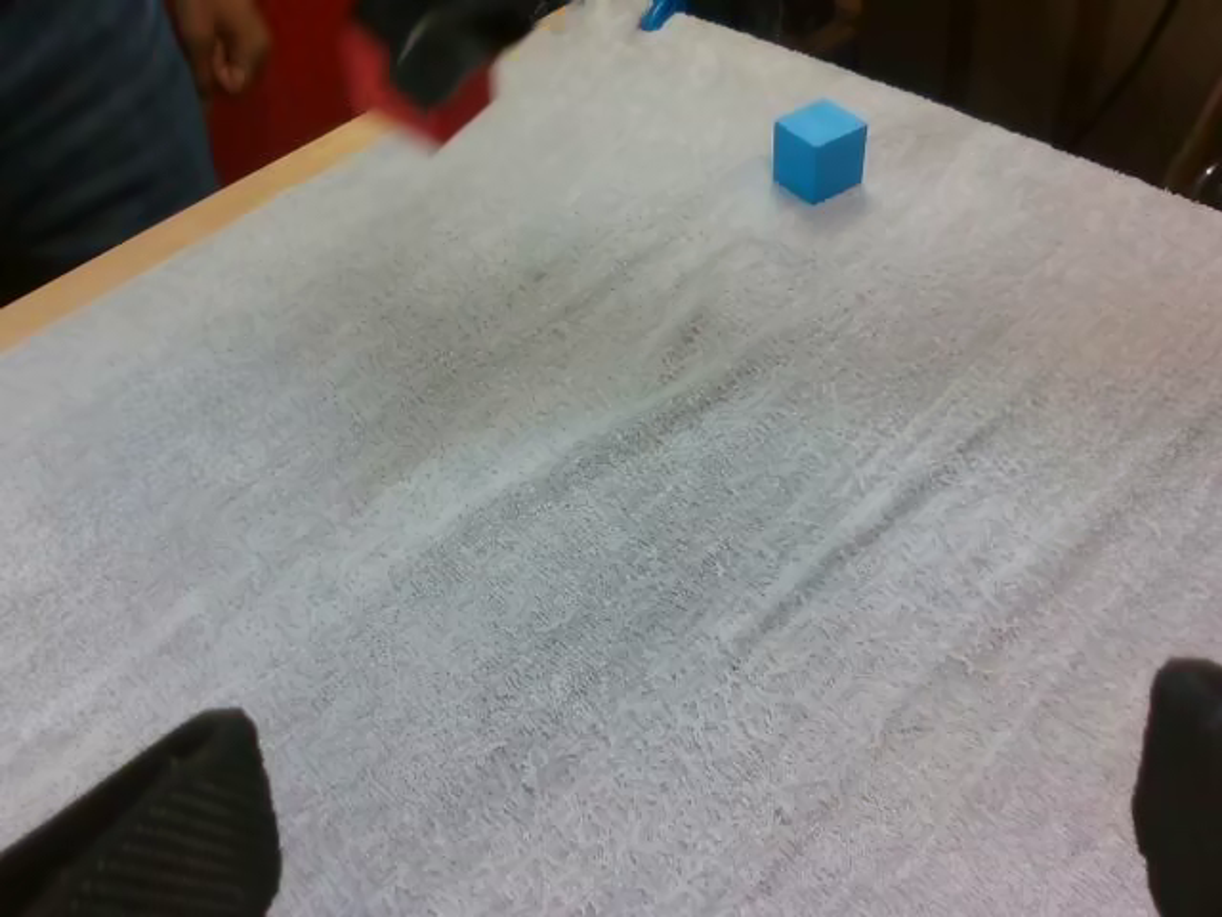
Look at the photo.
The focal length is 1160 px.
If a point cloud filter discards everything beyond a cutoff distance, which of the red cube at (459, 109) or the blue cube at (818, 149) could survive while the other is cut?
the red cube
If paper is unrolled rightward across the image from beyond both, which of the blue cube at (818, 149) or the red cube at (459, 109) vanishes under it first?
the red cube
Would it be wrong to deny that the red cube at (459, 109) is to the right of the blue cube at (818, 149), from the camera's perspective?
no
Suppose a sound pulse were emitted from the camera. Which would it hit sooner, the blue cube at (818, 149) or the red cube at (459, 109)?
the red cube
